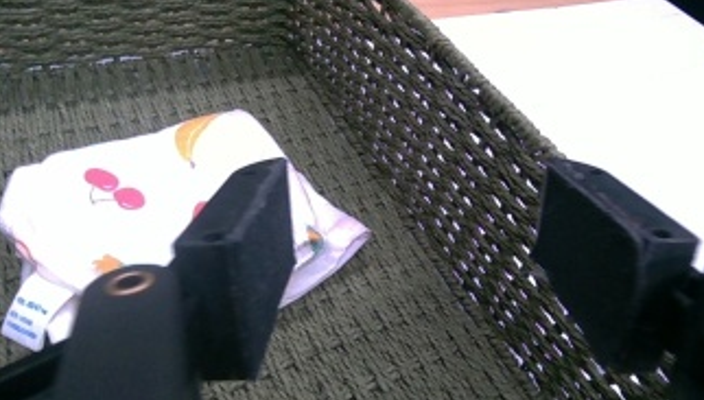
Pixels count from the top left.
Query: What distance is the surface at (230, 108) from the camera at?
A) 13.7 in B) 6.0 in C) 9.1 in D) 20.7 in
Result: A) 13.7 in
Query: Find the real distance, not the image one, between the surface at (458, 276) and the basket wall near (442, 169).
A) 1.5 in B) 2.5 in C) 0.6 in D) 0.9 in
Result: B) 2.5 in
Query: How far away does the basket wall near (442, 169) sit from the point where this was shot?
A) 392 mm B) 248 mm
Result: B) 248 mm
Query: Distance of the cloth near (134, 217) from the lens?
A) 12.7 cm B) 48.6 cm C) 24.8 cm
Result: C) 24.8 cm
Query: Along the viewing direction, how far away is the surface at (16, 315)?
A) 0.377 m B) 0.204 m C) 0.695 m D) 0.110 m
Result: B) 0.204 m
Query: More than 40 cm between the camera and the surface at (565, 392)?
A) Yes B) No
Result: B) No
